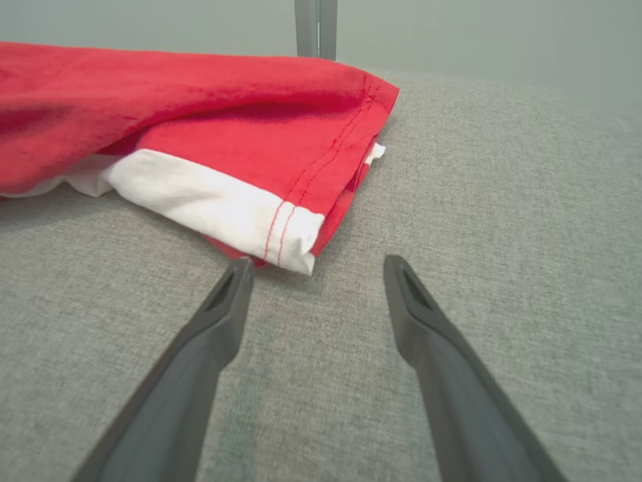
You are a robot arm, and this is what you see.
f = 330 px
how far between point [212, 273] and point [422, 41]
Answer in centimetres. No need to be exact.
roughly 58 cm

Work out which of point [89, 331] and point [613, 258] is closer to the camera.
point [89, 331]

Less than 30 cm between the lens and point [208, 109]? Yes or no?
yes

